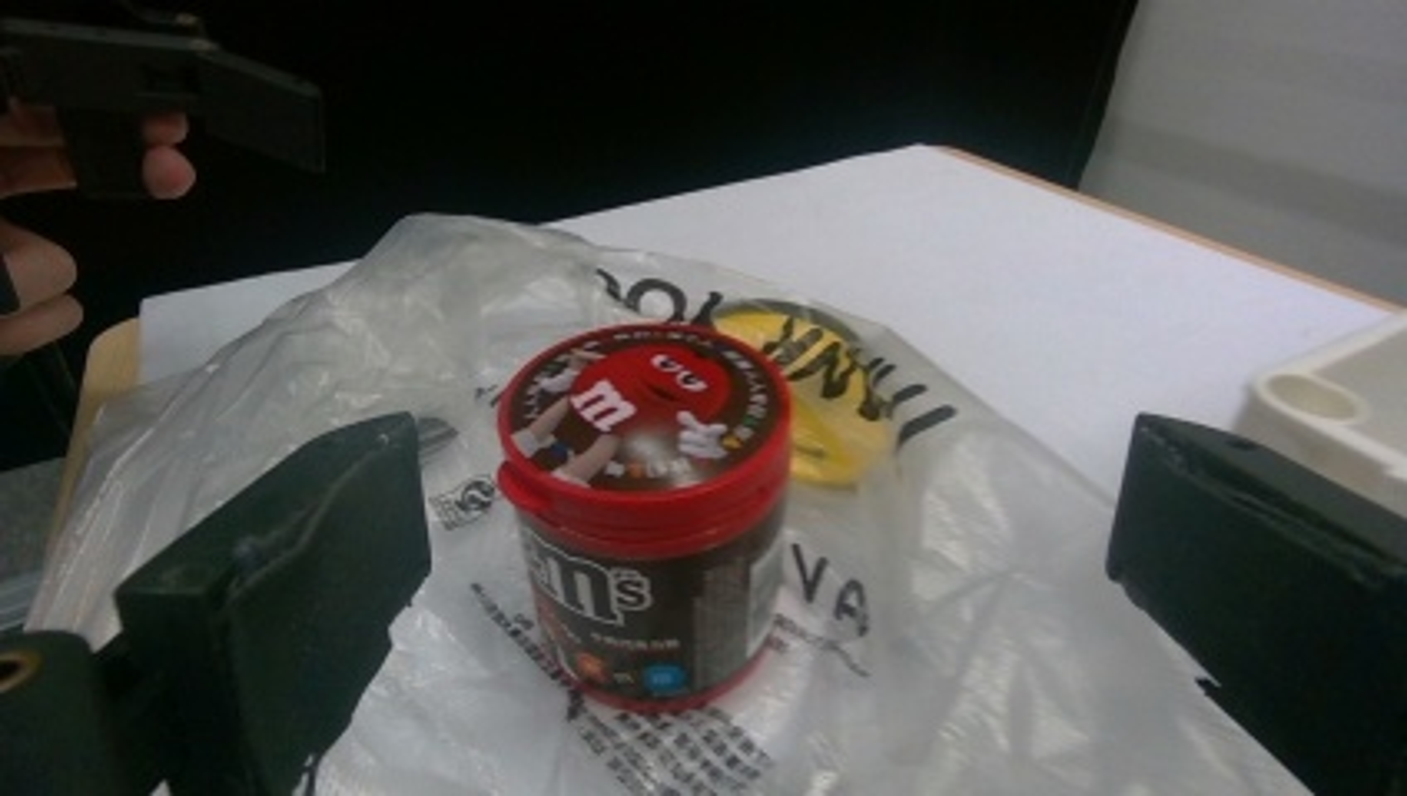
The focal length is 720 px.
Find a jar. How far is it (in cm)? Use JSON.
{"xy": [642, 499], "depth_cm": 13.4}
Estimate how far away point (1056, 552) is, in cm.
14.9
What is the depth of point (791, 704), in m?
0.175
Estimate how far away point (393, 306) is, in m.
0.266
